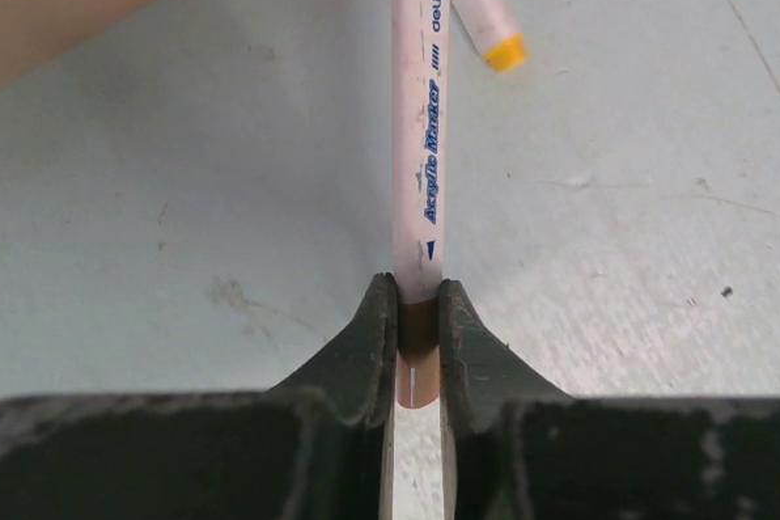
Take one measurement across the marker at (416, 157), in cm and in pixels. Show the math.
Real size ≈ 1.2 cm
Edges: (393, 157), (444, 157)
Size in pixels = 444 - 393 = 51 px
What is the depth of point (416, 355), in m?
0.093
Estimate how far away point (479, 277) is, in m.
0.169
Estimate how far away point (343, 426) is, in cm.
4.1
